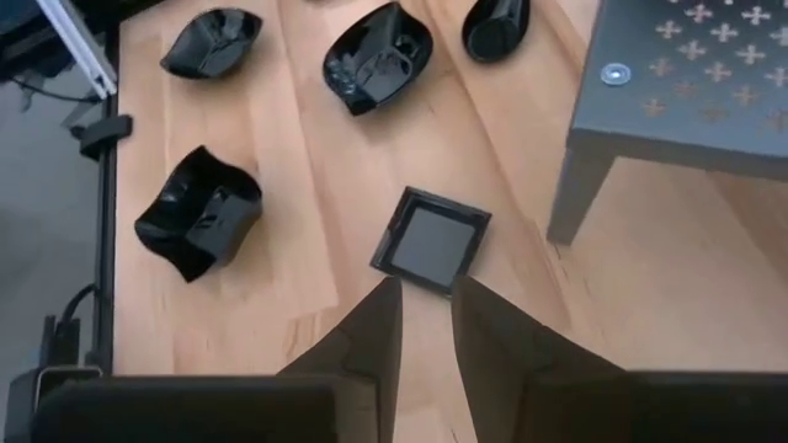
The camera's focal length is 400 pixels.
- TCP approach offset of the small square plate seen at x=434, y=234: 15.8cm
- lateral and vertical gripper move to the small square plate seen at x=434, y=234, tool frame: 1.9cm to the right, 4.7cm down
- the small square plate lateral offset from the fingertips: 1.9cm to the right
